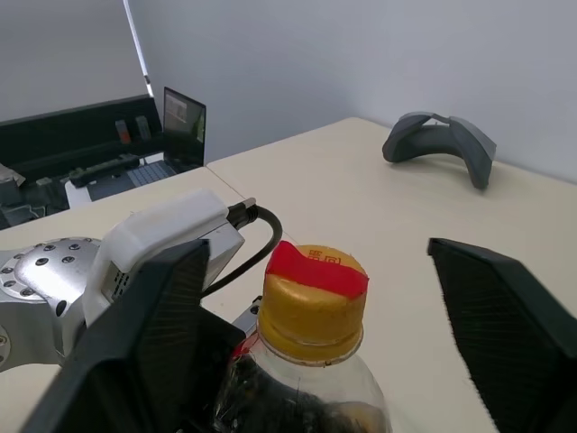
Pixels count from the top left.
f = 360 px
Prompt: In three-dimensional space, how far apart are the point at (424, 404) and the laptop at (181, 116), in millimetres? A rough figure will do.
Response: 808 mm.

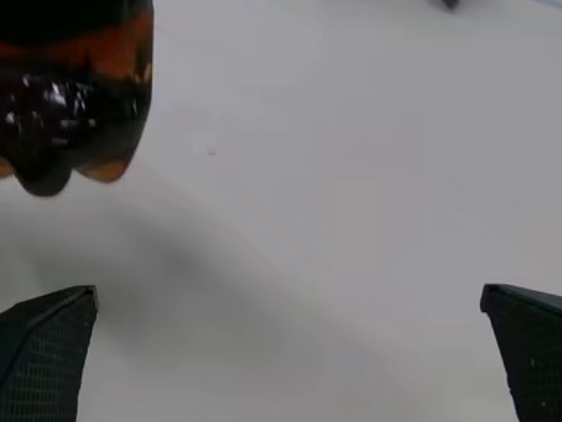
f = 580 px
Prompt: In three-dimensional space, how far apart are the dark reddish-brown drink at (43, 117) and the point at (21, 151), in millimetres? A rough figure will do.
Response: 14 mm.

